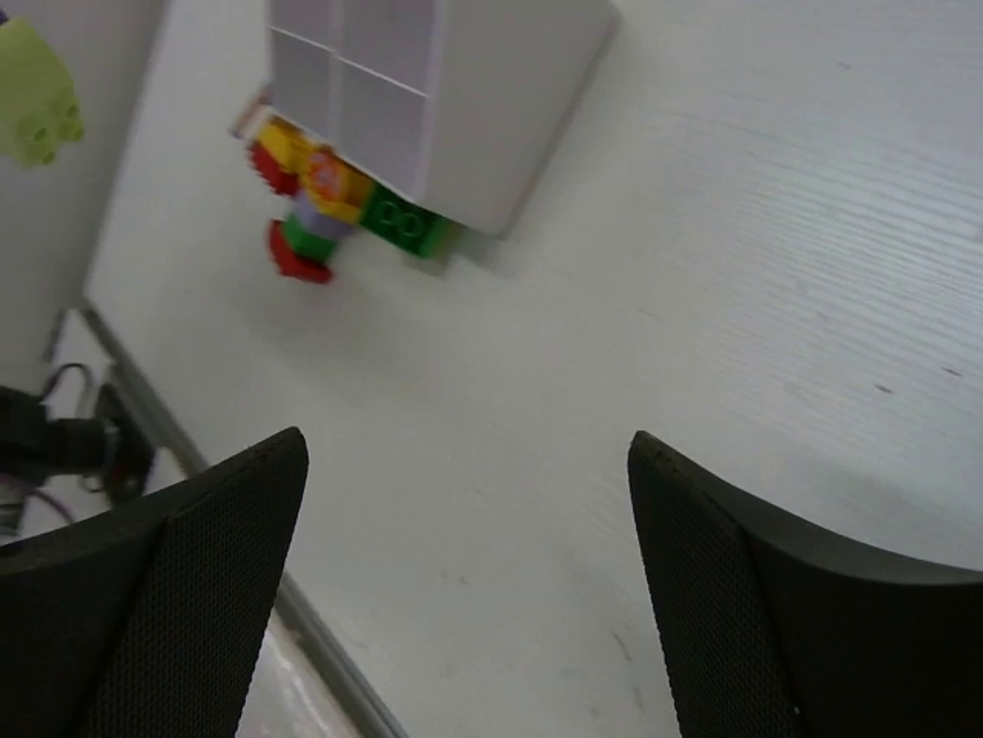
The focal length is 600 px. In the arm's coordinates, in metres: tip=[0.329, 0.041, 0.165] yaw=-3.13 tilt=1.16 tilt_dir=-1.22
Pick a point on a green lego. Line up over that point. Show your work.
Green lego: at (39, 103)
Spot straight below the gripper: (688, 458)
Error right in the picture ≈ -0.178 m
Error up in the picture ≈ 0.135 m
Picture right, in the arm's axes = (cos(yaw), sin(yaw)) = (cos(-3.13), sin(-3.13)) = (-1.000, -0.012)
Picture up, in the arm's axes = (-sin(yaw), cos(yaw)) = (0.012, -1.000)
Move = error right × picture right + error up × picture up = -0.178 × (-1.000, -0.012) + 0.135 × (0.012, -1.000) = (0.180, -0.133) m
Target = tip + move = (0.329, 0.041) + (0.180, -0.133) = (0.509, -0.092) m
Distance to move = √(0.180² + (-0.133)²) = 0.224 m
Already lined up (within 0.02 m)? 0.224 ≥ 0.02, so no
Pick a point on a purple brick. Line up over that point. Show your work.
Purple brick: at (318, 223)
Spot straight below the gripper: (688, 458)
Error right in the picture ≈ -0.261 m
Error up in the picture ≈ 0.172 m
Picture right, in the arm's axes = (cos(yaw), sin(yaw)) = (cos(-3.13), sin(-3.13)) = (-1.000, -0.012)
Picture up, in the arm's axes = (-sin(yaw), cos(yaw)) = (0.012, -1.000)
Move = error right × picture right + error up × picture up = -0.261 × (-1.000, -0.012) + 0.172 × (0.012, -1.000) = (0.263, -0.169) m
Target = tip + move = (0.329, 0.041) + (0.263, -0.169) = (0.592, -0.128) m
Distance to move = √(0.263² + (-0.169)²) = 0.313 m
Already lined up (within 0.02 m)? 0.313 ≥ 0.02, so no
